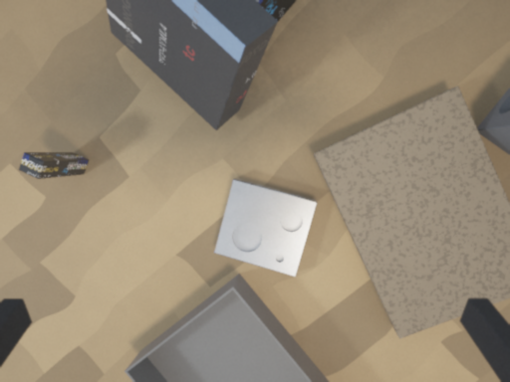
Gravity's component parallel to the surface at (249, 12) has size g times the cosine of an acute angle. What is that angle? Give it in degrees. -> 58
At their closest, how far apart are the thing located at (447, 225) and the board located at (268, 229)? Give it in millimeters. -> 11
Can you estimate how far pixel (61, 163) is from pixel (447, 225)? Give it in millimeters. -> 257
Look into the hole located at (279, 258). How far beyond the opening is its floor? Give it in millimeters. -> 4
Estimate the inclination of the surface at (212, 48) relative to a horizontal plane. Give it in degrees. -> 58
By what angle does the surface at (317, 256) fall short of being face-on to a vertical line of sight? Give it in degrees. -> 0
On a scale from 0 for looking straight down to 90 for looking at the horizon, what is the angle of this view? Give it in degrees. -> 9
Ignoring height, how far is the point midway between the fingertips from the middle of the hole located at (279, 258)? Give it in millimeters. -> 36
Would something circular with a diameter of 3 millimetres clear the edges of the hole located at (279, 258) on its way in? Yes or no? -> yes
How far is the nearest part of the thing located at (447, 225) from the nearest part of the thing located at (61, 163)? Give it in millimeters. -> 167
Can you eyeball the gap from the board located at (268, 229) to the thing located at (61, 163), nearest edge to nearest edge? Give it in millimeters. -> 112
